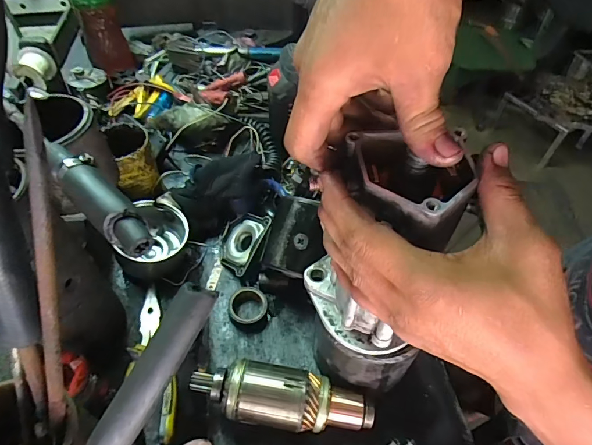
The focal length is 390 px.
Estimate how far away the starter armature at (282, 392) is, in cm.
40.3
